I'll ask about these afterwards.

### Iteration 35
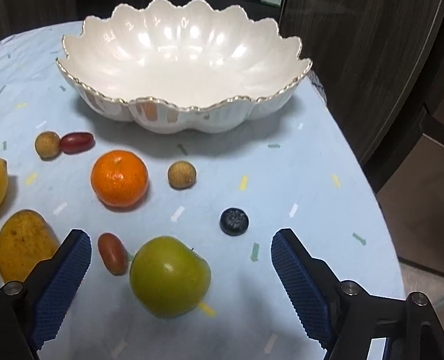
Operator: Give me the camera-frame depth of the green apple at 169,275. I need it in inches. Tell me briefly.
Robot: The depth of the green apple at 169,275 is 5.4 inches.
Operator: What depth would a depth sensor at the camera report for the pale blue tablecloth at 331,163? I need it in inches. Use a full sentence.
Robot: Measured from the camera, the pale blue tablecloth at 331,163 is 10.4 inches away.
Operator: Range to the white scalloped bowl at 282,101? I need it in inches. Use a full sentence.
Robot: The white scalloped bowl at 282,101 is at a depth of 9.3 inches.
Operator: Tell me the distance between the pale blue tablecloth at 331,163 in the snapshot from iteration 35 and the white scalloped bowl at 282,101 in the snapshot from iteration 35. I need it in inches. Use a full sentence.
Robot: The straight-line distance between the pale blue tablecloth at 331,163 in the snapshot from iteration 35 and the white scalloped bowl at 282,101 in the snapshot from iteration 35 is 3.3 inches.
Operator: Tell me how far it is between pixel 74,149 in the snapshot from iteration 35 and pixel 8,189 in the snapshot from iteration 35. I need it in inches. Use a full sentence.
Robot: From pixel 74,149 in the snapshot from iteration 35 to pixel 8,189 in the snapshot from iteration 35 it is 3.0 inches.

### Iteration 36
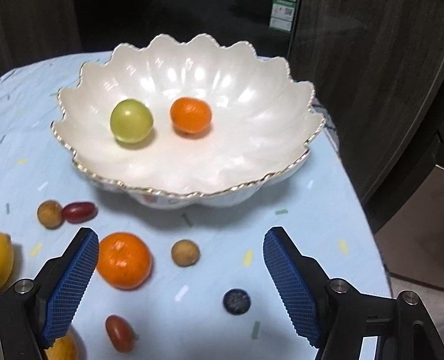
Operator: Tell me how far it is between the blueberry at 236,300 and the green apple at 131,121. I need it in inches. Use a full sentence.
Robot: The 3D distance between the blueberry at 236,300 and the green apple at 131,121 comes to 7.6 inches.
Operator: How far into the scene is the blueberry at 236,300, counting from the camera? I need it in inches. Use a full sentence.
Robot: The distance from the camera to the blueberry at 236,300 is 7.7 inches.
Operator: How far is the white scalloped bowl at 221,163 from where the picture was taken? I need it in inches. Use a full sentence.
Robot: The range from the camera to the white scalloped bowl at 221,163 is 11.4 inches.
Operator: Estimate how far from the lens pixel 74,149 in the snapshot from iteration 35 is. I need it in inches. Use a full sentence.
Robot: From the lens, pixel 74,149 in the snapshot from iteration 35 is about 8.9 inches away.

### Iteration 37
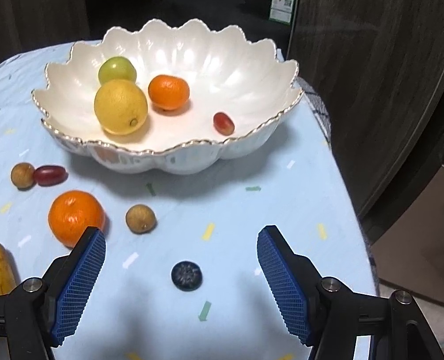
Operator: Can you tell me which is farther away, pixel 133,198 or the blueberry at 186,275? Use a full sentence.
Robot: Of pixel 133,198 and the blueberry at 186,275, the more distant from the viewpoint is pixel 133,198.
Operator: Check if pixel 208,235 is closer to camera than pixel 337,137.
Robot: Yes.
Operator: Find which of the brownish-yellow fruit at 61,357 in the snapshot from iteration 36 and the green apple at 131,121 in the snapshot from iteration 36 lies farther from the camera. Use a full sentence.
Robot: Seen from the camera, of the brownish-yellow fruit at 61,357 in the snapshot from iteration 36 and the green apple at 131,121 in the snapshot from iteration 36 the further one is the green apple.
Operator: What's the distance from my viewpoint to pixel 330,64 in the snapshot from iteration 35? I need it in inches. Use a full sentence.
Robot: The distance from the camera to pixel 330,64 in the snapshot from iteration 35 is 20.8 inches.
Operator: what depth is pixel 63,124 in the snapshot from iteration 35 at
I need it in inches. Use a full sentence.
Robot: The depth at pixel 63,124 in the snapshot from iteration 35 is 9.9 inches.
